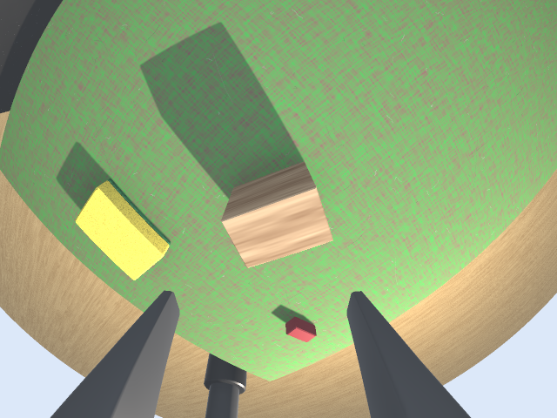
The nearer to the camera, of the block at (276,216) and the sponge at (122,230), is the block.
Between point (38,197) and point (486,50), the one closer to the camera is point (486,50).
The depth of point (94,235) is 25cm.
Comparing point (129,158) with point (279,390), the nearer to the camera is point (129,158).
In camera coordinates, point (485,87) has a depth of 21cm.
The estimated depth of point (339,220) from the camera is 28cm.
